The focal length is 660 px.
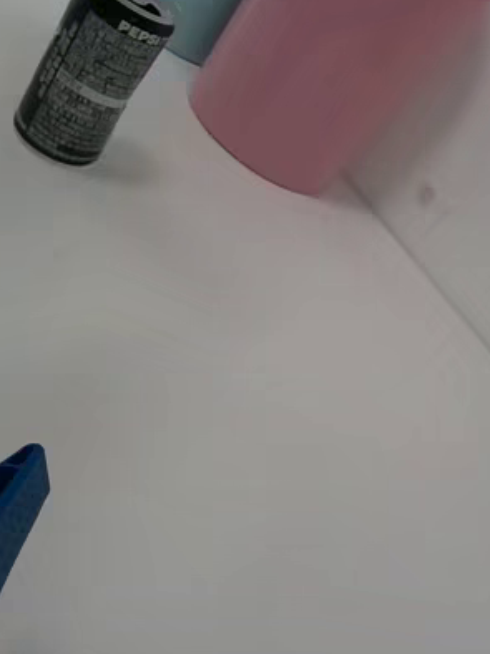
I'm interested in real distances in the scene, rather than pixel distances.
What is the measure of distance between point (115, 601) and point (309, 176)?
37.4 centimetres

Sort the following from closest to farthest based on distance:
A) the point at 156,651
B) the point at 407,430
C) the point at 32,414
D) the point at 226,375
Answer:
the point at 156,651
the point at 32,414
the point at 226,375
the point at 407,430

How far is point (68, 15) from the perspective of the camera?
0.325 m

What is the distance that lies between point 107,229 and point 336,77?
21.5 centimetres

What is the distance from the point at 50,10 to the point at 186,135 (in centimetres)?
14.5

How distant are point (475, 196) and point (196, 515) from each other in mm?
389

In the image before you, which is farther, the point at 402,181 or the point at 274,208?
the point at 402,181

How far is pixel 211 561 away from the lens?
0.856 feet

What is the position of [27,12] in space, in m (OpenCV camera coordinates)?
(-0.160, -0.232, 0.470)

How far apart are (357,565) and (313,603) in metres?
0.036

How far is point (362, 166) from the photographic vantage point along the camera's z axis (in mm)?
603

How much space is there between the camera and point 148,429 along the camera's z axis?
286 millimetres

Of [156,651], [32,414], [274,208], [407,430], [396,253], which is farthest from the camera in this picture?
[396,253]

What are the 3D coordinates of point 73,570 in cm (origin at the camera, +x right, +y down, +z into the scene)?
(-5.7, 8.1, 23.0)

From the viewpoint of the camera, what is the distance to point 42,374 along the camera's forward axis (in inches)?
10.76

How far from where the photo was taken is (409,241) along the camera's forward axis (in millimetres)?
583

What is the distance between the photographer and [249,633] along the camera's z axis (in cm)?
25.1

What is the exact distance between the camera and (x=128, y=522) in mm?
252

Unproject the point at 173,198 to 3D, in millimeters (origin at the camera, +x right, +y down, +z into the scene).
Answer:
(-46, -83, 418)

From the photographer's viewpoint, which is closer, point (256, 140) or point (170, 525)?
point (170, 525)

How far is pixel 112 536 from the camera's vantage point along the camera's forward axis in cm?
24.5

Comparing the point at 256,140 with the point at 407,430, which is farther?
the point at 256,140

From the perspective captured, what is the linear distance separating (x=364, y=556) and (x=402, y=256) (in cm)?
32.6
